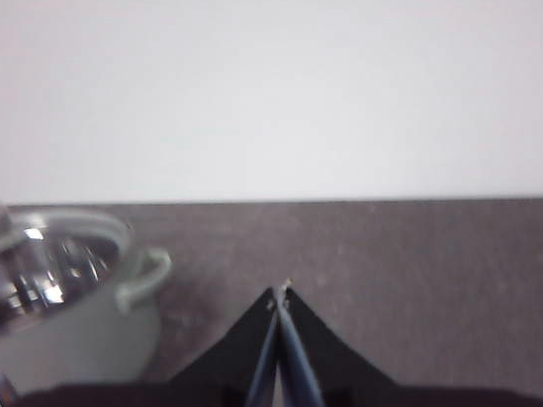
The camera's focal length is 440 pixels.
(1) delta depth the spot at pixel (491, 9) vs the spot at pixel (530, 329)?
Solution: 20.3 centimeters.
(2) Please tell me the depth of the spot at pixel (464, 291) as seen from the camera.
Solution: 50.8 centimeters.
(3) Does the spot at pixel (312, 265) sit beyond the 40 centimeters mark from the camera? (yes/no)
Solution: Yes.
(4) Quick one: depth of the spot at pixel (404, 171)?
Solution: 76.6 centimeters.
